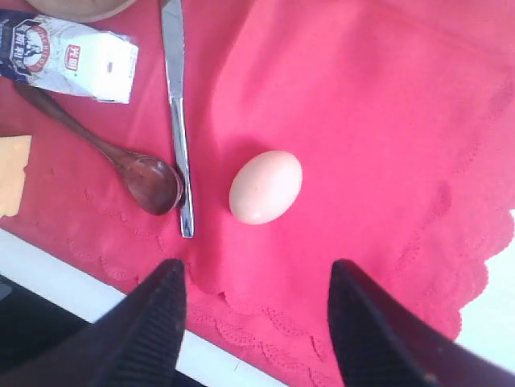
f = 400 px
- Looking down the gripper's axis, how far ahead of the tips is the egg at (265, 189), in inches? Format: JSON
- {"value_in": 5.3}
